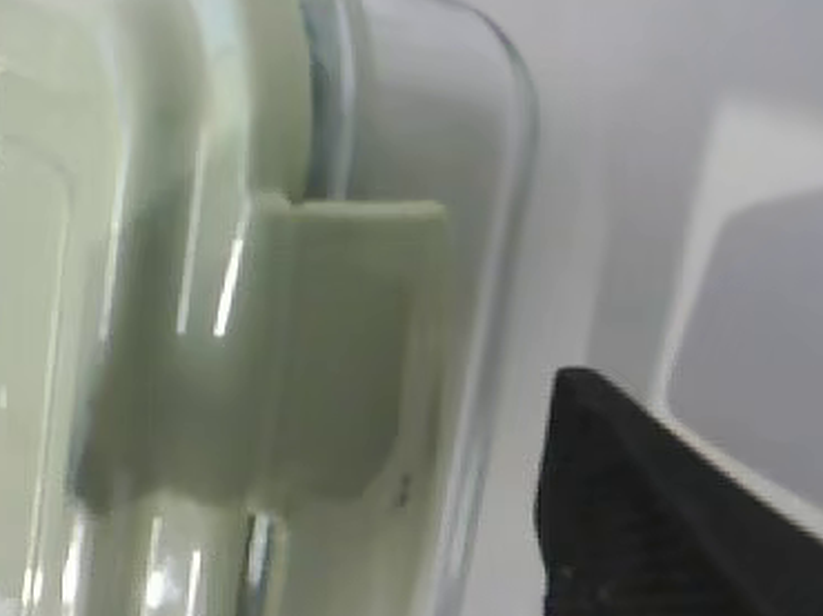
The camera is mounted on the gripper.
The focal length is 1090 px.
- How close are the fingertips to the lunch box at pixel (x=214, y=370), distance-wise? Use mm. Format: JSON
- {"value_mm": 16}
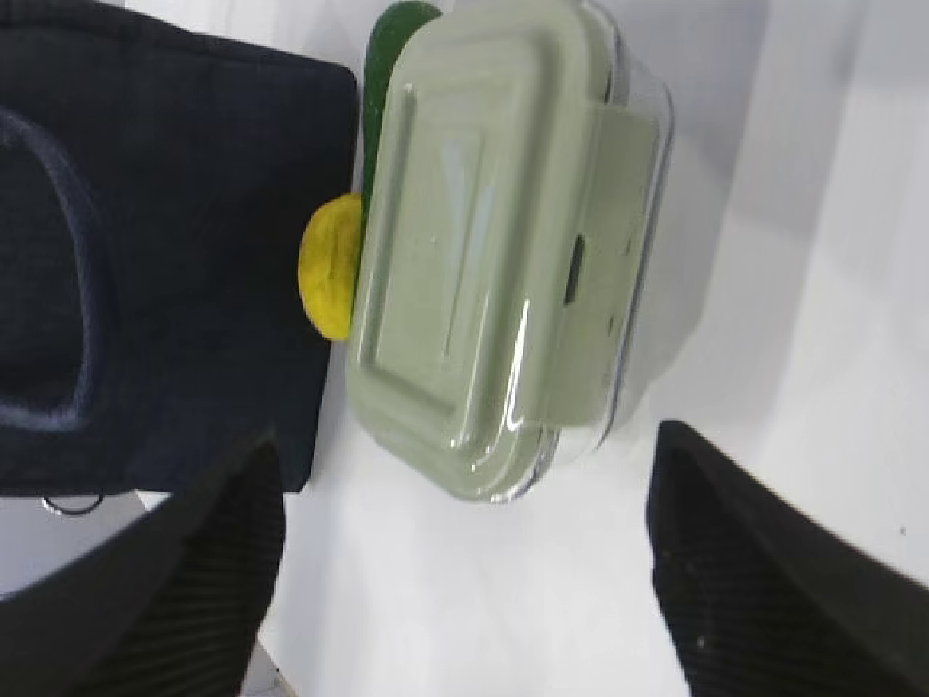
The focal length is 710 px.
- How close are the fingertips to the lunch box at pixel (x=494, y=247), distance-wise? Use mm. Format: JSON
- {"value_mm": 87}
